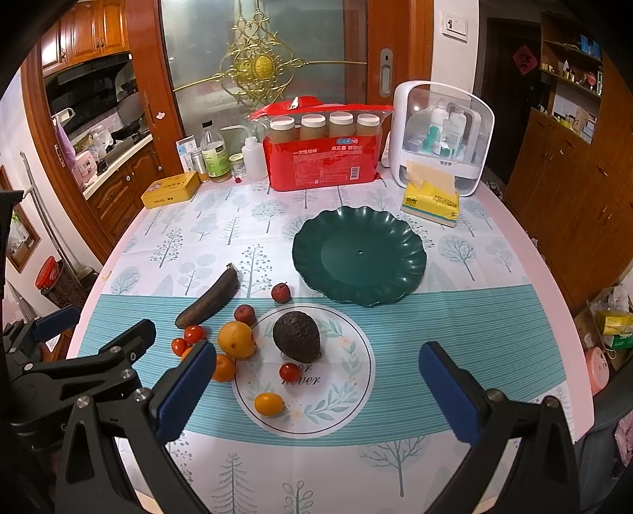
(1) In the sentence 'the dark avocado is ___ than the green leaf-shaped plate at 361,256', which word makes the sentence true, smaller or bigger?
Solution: Smaller.
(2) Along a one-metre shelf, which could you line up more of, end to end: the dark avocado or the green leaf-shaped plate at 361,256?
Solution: The dark avocado.
